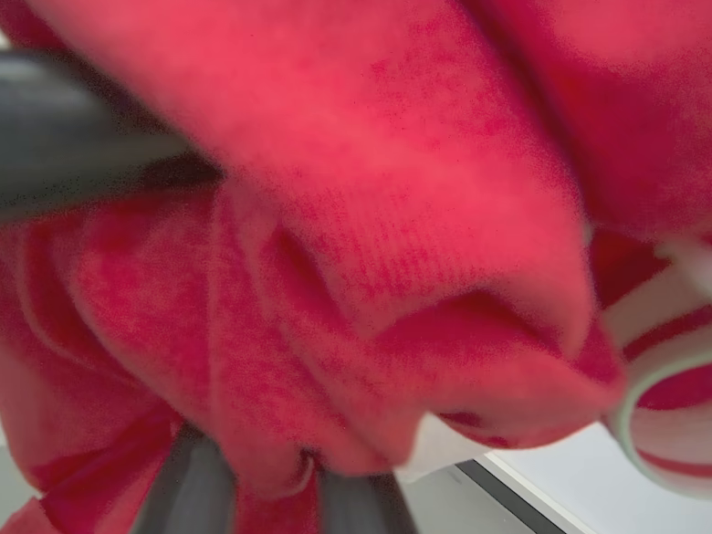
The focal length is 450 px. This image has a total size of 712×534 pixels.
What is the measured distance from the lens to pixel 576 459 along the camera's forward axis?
671mm

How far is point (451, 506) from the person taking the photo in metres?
0.710

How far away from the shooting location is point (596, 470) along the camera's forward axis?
0.665m

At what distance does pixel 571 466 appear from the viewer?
0.685 meters
